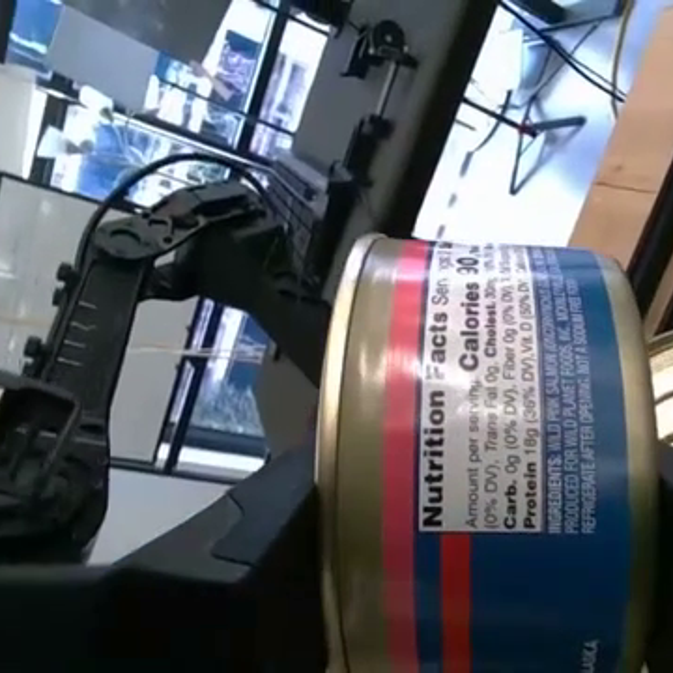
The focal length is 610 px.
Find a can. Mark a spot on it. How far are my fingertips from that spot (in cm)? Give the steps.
Where the fingertips would meet: at (477, 440), depth ≈ 10.9 cm
Can: at (490, 460), depth ≈ 7.6 cm
Forward = object depth - fingertip depth = 7.6 - 10.9 = -3.3 cm
Right of the fingertips ≈ -0.2 cm
Down from the fingertips ≈ -0.3 cm
Distance = √(forward² + right² + down²) = √((-3.3)² + (-0.2)² + (-0.3)²) = 3.3 cm
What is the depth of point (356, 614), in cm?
7.5
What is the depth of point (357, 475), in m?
0.08
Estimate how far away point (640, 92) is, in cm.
55.0
